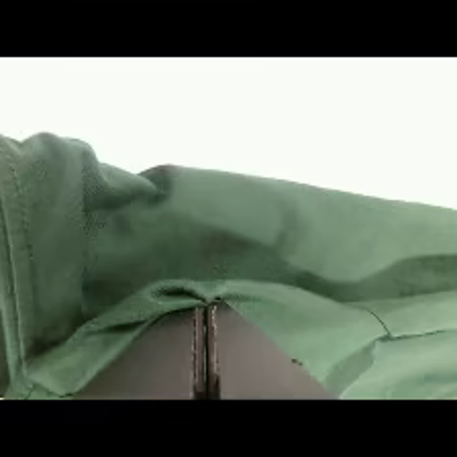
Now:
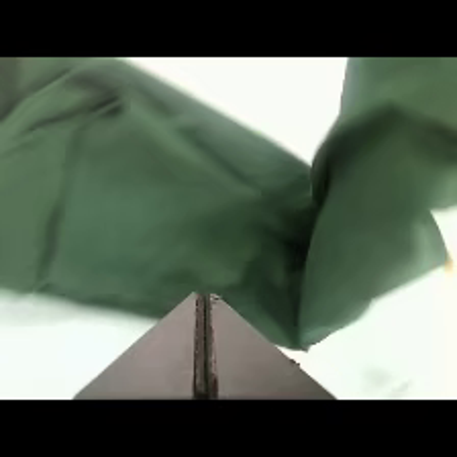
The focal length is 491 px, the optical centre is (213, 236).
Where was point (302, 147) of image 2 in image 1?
out of view
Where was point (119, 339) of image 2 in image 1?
out of view
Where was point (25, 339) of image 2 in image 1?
out of view
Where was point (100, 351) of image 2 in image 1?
out of view
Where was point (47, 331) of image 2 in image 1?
out of view
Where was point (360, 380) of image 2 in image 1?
out of view
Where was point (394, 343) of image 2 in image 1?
out of view
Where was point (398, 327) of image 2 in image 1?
out of view
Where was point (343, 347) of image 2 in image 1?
out of view
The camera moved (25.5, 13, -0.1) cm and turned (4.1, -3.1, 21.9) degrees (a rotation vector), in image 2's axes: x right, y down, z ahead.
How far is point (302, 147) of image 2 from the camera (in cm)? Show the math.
In image 1: out of view, so can't triangulate
Depth by eye ≈ 49.0 cm
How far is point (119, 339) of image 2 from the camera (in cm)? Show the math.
In image 1: out of view, so can't triangulate
Depth by eye ≈ 36.3 cm
